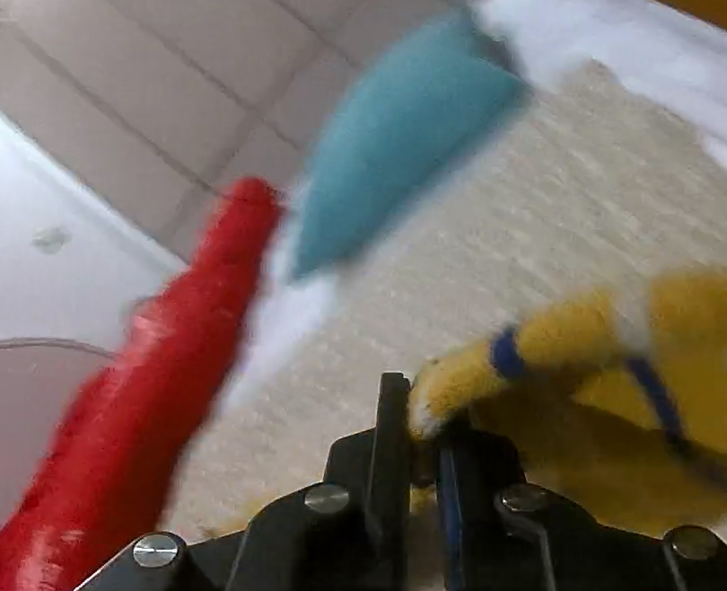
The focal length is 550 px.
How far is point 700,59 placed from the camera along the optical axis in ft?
1.186

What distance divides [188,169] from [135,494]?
1.831 metres

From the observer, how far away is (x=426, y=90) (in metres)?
0.641

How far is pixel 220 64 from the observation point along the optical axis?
2032 mm

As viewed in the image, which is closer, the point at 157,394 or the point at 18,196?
the point at 157,394

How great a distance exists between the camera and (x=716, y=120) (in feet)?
1.006

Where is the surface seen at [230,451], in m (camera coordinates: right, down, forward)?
(-0.183, 0.214, 0.720)

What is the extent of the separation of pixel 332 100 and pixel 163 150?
0.805 m

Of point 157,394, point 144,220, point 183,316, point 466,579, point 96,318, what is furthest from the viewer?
point 144,220

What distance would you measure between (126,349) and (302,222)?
22.12 inches

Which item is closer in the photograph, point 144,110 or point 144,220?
point 144,110

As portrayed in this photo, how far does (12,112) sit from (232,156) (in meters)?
1.208

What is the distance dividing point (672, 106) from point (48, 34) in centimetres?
251.6

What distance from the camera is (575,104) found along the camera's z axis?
1.577 ft

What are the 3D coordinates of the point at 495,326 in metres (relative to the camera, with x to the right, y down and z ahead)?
(0.103, 0.025, 0.425)

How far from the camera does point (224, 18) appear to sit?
191.0 cm

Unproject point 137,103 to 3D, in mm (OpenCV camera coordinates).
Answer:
(-1000, -805, 2158)

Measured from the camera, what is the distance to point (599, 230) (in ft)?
1.221

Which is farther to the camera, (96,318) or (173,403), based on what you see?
(96,318)

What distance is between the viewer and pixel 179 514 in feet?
2.489

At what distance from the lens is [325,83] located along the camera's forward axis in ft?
6.738

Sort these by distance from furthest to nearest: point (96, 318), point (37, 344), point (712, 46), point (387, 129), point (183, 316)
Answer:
point (96, 318)
point (37, 344)
point (183, 316)
point (387, 129)
point (712, 46)
